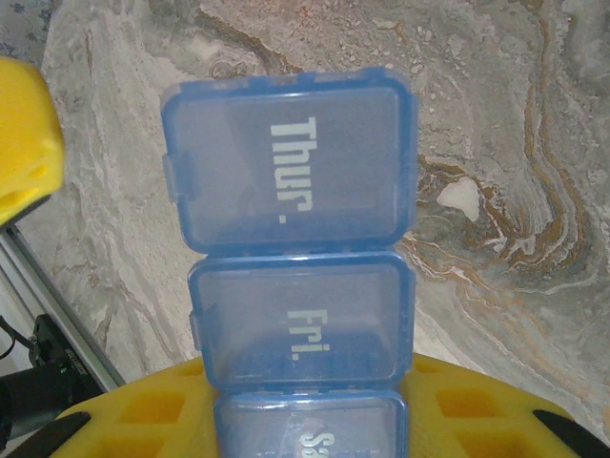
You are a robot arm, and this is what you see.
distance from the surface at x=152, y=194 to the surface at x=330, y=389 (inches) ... 11.8
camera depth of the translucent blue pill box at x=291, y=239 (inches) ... 2.5
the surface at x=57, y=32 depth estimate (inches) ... 17.1
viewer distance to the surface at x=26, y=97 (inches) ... 2.7
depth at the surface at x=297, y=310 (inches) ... 2.6
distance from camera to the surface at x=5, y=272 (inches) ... 20.0
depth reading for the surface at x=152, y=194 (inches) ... 13.0
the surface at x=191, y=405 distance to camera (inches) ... 2.7
